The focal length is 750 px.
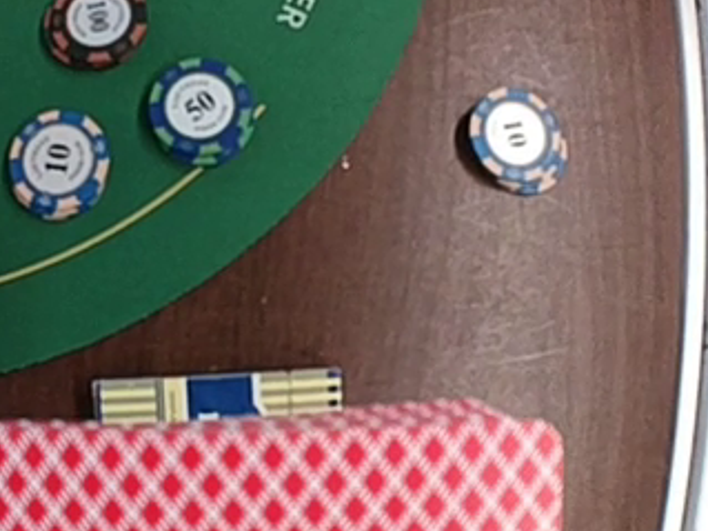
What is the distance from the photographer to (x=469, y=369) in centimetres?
29.9

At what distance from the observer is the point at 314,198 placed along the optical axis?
0.296 m

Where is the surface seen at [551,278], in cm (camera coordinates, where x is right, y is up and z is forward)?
(8.4, -0.5, 30.9)

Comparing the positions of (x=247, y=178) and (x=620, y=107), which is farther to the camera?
(x=620, y=107)

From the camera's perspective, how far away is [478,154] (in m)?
0.299

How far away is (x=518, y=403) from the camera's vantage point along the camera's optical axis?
0.302m

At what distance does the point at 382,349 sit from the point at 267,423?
0.739 ft

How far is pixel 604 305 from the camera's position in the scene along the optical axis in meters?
0.312

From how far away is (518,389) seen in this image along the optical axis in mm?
302

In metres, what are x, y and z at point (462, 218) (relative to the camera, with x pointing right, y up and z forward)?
(0.045, 0.019, 0.305)

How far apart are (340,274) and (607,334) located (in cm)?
11.9

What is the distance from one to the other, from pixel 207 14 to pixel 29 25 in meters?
0.076

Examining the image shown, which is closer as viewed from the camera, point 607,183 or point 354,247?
point 354,247

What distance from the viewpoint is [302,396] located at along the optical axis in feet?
0.881

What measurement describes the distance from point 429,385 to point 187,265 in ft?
0.351

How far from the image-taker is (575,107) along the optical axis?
320 mm

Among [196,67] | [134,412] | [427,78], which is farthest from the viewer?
[427,78]

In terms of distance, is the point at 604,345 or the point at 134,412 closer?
the point at 134,412

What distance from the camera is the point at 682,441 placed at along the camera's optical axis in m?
0.313

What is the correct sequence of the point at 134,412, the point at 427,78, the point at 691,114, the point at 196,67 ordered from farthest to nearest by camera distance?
1. the point at 691,114
2. the point at 427,78
3. the point at 196,67
4. the point at 134,412

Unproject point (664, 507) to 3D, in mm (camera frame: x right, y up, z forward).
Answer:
(144, -107, 309)

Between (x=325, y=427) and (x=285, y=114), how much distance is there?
0.239 meters

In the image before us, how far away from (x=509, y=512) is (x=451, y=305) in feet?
0.761
